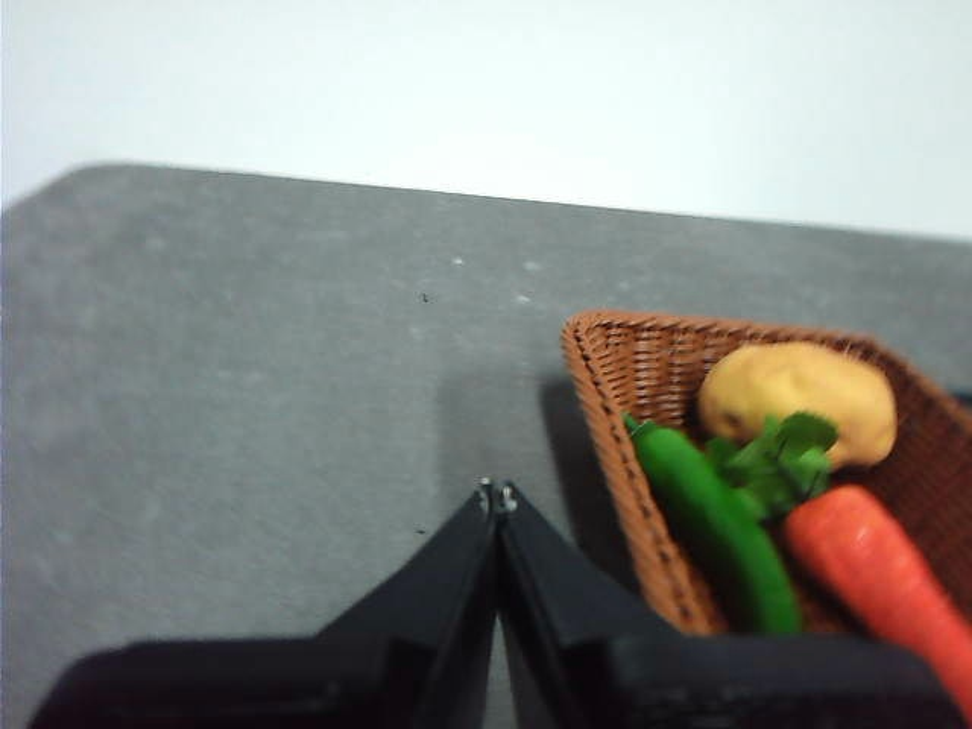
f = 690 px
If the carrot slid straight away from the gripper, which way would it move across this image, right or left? right
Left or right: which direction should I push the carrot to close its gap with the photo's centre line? left
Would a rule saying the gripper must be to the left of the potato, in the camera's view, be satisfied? yes
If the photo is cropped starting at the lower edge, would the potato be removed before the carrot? no
